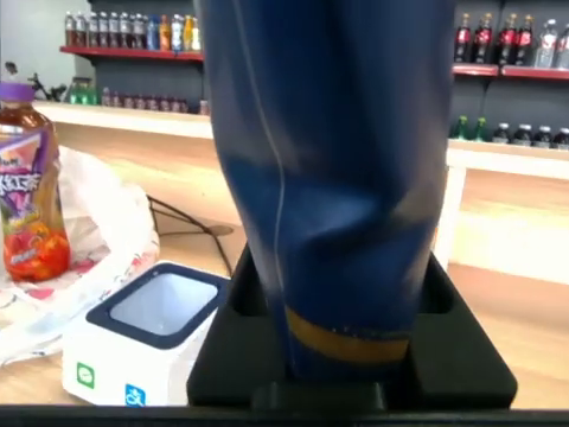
What is the depth value of point 531,179? About 477 mm
i need the depth for point 162,193 About 711 mm
Is the distance from the camera to point 139,330 smaller than the distance from the camera to point 106,74? Return a boolean. True
What's the depth to point 563,378? About 337 mm
What's the distance to point 16,336 from the camera position? About 341 mm
how far between point 491,49 and point 106,74 About 1952 mm
